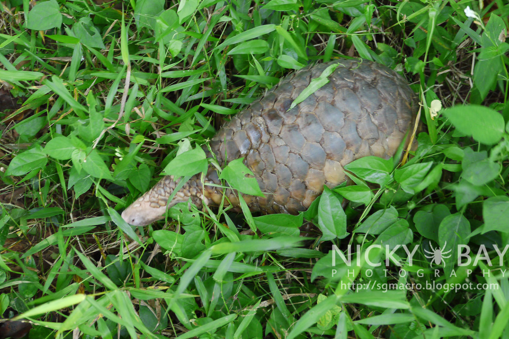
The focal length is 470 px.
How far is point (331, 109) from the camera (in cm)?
62.1
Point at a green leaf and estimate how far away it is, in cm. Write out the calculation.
Pixel: (257, 245)
Edges: (211, 248), (304, 238)
Span in pixels = √((304 − 211)² + (248 − 238)²) = 94 px
Actual span ≈ 11.8 cm
Depth = focal length × actual span ÷ span in pixels = 470 × 11.8 ÷ 94 = 59.0 cm
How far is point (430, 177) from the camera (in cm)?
60.9
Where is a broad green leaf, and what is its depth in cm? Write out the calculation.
Pixel: (477, 122)
Edges: (444, 109), (503, 132)
Span in pixels = √((503 − 444)² + (132 − 109)²) = 63 px
Actual span ≈ 7.2 cm
Depth = focal length × actual span ÷ span in pixels = 470 × 7.2 ÷ 63 = 53.7 cm
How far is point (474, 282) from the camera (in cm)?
64.8
